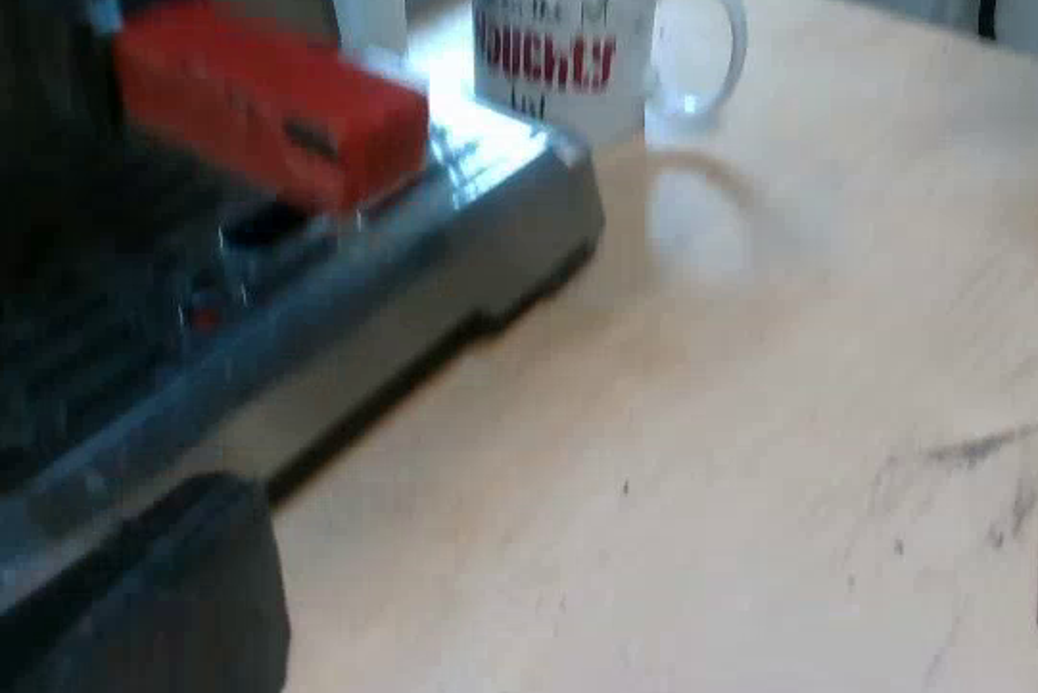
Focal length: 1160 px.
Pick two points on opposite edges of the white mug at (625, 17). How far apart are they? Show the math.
True size ≈ 12.4 cm
Edges: (474, 17), (745, 17)
Apparent size = 745 - 474 = 271 px
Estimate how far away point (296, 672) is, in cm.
30.7
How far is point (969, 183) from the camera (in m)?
0.531
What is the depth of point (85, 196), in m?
0.376
